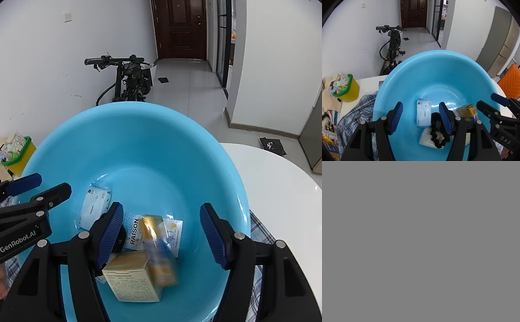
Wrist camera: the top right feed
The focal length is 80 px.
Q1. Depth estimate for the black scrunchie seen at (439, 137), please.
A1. Roughly 16.0 cm.

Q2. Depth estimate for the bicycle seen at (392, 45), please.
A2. Roughly 76.0 cm.

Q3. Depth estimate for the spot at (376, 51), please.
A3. Roughly 101.3 cm.

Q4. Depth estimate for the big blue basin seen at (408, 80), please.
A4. Roughly 16.3 cm.

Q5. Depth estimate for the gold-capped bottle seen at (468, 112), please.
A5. Roughly 15.8 cm.

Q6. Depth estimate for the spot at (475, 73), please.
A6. Roughly 16.8 cm.

